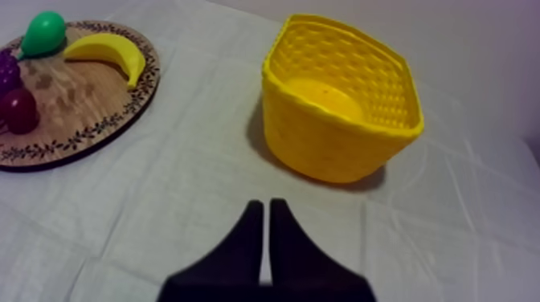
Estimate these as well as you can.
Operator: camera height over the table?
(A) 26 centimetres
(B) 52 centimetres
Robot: A
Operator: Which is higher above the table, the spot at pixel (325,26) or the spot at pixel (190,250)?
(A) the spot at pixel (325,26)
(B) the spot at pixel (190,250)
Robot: A
